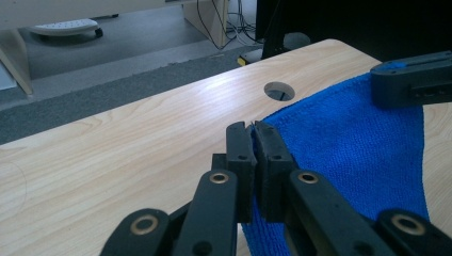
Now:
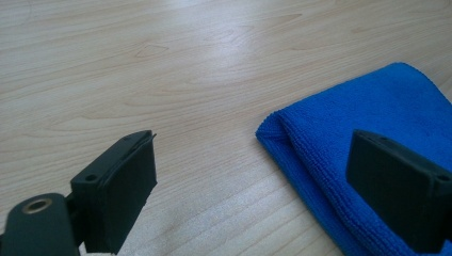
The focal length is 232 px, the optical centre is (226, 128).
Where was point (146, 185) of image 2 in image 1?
on the gripper
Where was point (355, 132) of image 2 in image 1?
on the gripper
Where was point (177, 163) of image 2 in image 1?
out of view
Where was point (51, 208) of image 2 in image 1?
on the gripper
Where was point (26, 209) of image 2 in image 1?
on the gripper
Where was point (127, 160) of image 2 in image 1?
on the gripper
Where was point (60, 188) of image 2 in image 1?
out of view
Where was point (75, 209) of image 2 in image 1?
on the gripper
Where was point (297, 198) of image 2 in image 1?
out of view
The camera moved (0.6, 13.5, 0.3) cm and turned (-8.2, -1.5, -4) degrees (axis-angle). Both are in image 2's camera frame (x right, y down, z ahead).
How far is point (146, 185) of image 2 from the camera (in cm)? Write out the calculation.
In image 1: it moves with the camera, so can't triangulate
Depth ≈ 8.8 cm
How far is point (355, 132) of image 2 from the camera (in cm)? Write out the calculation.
In image 1: it moves with the camera, so can't triangulate
Depth ≈ 9.1 cm
